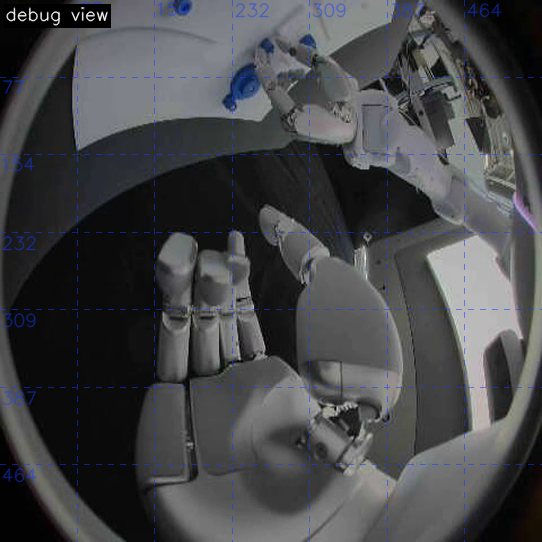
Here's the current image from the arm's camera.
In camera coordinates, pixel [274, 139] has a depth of 54.0 centimetres.
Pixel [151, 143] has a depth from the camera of 16.7 centimetres.
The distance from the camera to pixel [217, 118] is 23.3 centimetres.
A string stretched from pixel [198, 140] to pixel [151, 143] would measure 11.0 centimetres.
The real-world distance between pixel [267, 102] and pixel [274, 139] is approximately 29.8 centimetres.
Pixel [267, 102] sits 27.0 centimetres from the camera.
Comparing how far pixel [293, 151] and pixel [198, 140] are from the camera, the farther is pixel [293, 151].
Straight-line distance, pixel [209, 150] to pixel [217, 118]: 9.9 centimetres.
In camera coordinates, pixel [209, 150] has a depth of 32.1 centimetres.
